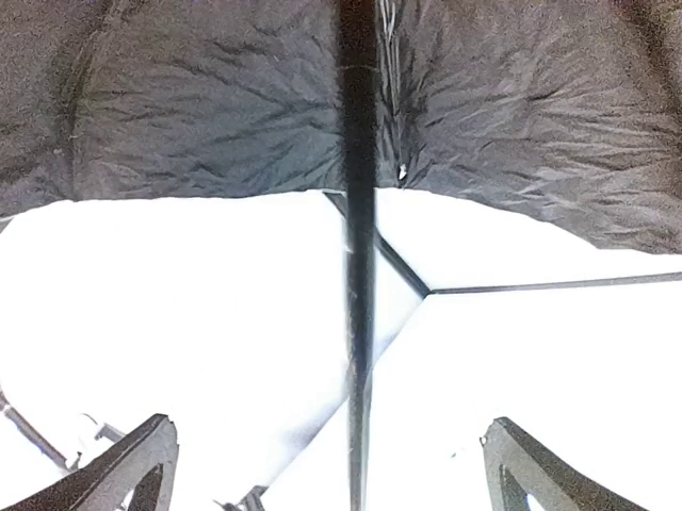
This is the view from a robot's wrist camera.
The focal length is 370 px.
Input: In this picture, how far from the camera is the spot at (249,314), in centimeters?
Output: 85.2 centimeters.
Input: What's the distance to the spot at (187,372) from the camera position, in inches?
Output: 30.9 inches.
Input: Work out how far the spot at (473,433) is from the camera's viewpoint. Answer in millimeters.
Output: 497 millimeters.
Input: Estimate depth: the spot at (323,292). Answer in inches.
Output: 36.4 inches.
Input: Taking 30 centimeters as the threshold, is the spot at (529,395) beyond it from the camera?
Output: Yep.
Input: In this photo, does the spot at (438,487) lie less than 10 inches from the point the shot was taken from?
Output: Nope.
